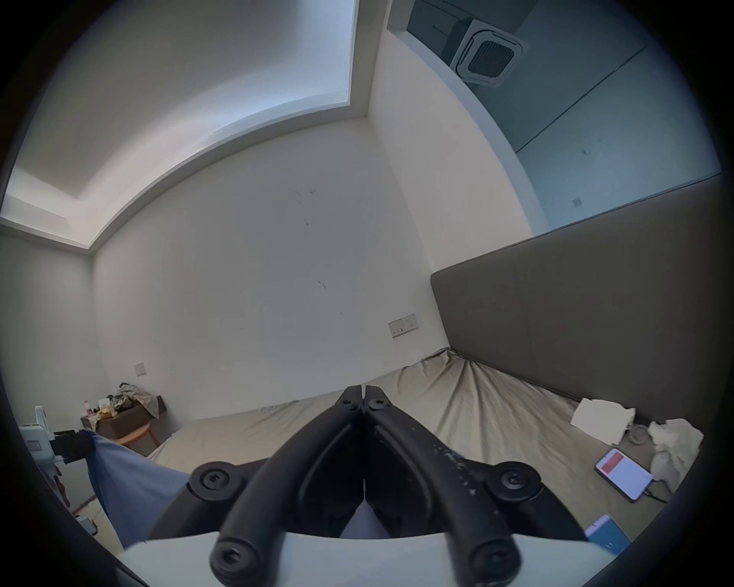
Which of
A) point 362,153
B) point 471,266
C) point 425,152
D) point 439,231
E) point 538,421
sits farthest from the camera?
point 362,153

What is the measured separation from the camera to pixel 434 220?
110.0 centimetres

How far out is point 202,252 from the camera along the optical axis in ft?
3.948

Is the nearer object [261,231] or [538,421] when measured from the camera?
[538,421]

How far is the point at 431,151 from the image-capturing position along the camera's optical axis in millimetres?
857

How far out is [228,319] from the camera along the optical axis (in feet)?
3.944

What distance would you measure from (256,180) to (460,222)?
1341 mm

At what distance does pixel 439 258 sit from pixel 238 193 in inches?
55.61

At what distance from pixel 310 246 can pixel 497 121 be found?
5893mm

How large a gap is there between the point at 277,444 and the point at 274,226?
122.4 centimetres

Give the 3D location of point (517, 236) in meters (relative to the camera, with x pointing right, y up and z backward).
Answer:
(0.493, 0.189, -0.586)

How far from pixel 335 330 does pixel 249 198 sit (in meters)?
1.065

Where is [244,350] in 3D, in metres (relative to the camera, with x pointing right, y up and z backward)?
(-0.777, -0.358, -1.202)

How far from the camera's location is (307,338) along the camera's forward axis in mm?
1247

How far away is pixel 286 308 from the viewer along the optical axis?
124.5 cm

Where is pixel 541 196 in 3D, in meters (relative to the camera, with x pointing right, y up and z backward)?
(4.004, 2.238, -3.572)

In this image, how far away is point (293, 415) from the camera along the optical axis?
1.011 m

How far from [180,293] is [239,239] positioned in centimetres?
61.2

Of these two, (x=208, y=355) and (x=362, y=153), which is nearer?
(x=208, y=355)

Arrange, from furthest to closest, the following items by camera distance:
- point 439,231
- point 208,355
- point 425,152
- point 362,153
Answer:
point 362,153
point 208,355
point 439,231
point 425,152

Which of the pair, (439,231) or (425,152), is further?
(439,231)

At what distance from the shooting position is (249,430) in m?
0.904

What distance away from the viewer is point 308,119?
48.86 inches
